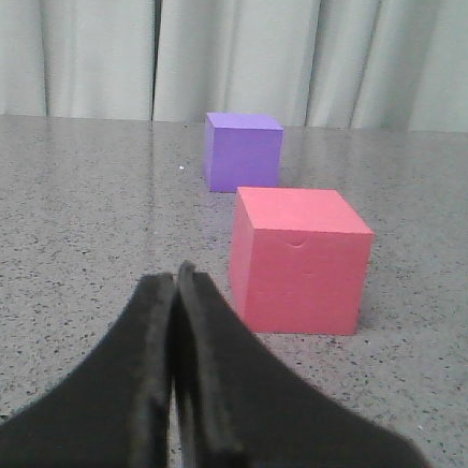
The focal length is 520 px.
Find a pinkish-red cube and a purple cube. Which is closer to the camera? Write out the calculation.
Pinkish-red cube: pixel (300, 250), depth ~ 26.1 cm
Purple cube: pixel (243, 141), depth ~ 45.6 cm
Depths: 26.1 < 45.6
Answer: pinkish-red cube
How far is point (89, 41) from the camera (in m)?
0.682
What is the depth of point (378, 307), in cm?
30.6
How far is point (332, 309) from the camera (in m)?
0.273
